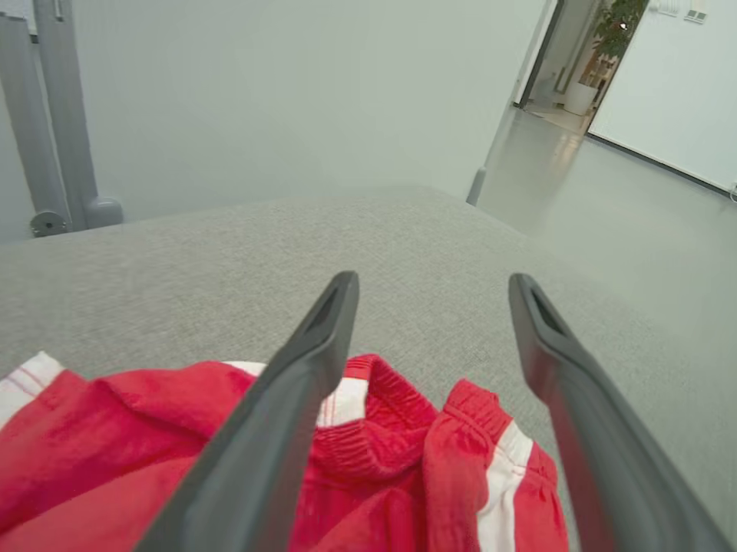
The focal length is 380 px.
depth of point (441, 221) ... 18.1 inches
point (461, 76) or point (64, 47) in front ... Point (64, 47)
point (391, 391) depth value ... 8.1 inches
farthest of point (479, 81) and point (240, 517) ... Point (479, 81)
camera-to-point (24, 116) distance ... 18.3 inches
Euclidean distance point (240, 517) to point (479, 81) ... 41.6 inches
